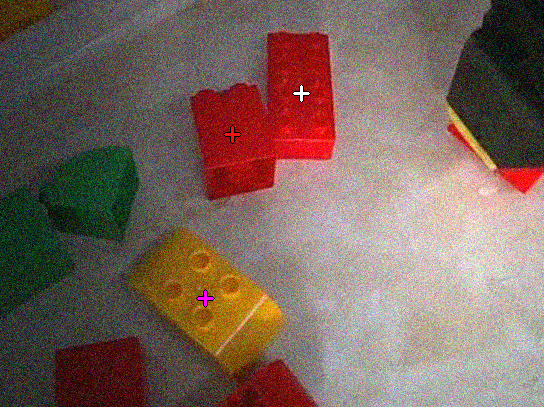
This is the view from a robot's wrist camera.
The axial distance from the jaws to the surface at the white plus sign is 0.212 m.
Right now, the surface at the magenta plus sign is 0.167 m from the gripper tips.
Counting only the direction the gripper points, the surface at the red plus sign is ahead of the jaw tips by 0.179 m.
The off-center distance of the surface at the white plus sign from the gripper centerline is 0.013 m right.
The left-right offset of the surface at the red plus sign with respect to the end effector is 0.018 m left.
